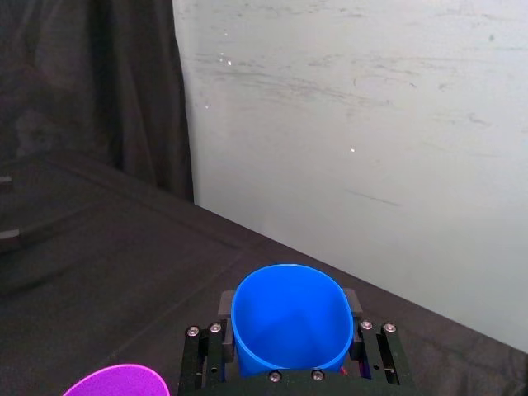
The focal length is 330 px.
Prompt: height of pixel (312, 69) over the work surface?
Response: 18.2cm

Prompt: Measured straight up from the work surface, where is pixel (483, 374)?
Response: 0.0cm

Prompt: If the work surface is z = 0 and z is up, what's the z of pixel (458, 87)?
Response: 17.8cm

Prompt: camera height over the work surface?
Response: 26.2cm

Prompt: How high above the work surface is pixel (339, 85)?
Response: 15.8cm

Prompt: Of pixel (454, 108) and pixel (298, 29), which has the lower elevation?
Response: Pixel (454, 108)

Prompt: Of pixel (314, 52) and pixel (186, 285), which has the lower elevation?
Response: Pixel (186, 285)

